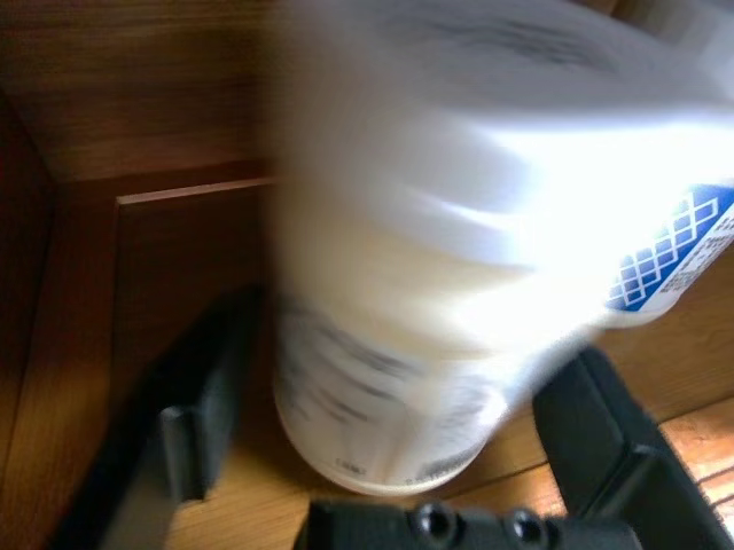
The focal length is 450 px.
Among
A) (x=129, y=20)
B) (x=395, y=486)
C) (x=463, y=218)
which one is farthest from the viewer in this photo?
(x=129, y=20)

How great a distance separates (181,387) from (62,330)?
9.2 cm

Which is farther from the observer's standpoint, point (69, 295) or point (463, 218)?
point (69, 295)

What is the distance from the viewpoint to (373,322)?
6.4cm

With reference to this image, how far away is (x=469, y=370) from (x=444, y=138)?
34 millimetres

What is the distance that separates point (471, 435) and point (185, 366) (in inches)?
2.15

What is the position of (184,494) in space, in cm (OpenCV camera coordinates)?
(-3.1, 3.7, 7.5)

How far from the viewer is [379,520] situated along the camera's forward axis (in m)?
0.059

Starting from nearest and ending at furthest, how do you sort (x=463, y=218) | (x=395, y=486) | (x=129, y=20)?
1. (x=463, y=218)
2. (x=395, y=486)
3. (x=129, y=20)

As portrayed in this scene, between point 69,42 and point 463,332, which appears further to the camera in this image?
point 69,42

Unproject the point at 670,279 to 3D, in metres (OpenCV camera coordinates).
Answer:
(0.093, 0.001, 0.137)

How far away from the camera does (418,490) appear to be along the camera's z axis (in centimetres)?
9.9

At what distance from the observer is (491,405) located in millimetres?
78

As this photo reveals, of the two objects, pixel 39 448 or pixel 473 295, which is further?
pixel 39 448

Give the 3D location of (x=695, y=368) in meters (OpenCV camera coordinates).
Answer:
(0.109, 0.031, 0.148)

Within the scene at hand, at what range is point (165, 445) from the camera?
69 mm

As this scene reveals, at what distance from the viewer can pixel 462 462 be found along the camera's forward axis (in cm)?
9.9

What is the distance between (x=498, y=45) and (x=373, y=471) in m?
0.084

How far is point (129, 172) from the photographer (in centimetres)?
18.5

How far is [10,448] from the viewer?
113 millimetres

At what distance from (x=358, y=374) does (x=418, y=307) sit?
1.7 centimetres

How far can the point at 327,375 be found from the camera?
0.251ft

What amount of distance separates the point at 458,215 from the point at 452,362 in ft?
0.071
